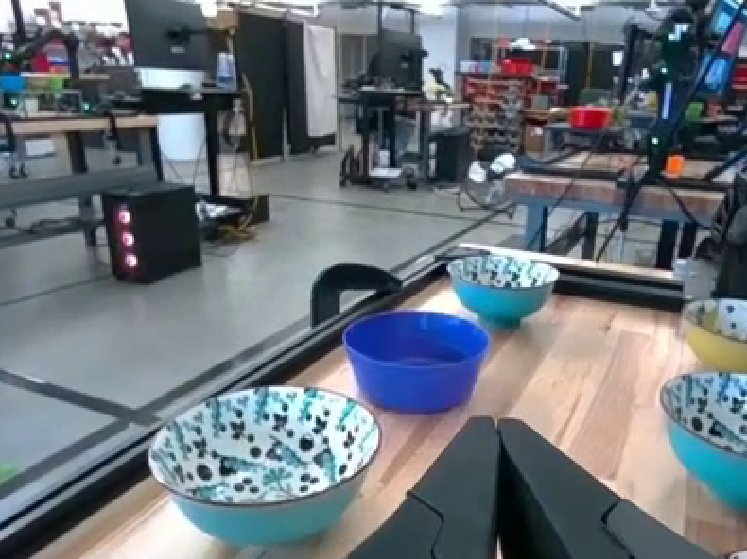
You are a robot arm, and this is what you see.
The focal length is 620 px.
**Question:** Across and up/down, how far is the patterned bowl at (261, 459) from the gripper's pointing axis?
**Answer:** 12.5 centimetres to the left, then 13.8 centimetres down

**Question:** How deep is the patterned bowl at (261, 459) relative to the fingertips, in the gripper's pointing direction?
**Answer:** 23.1 centimetres

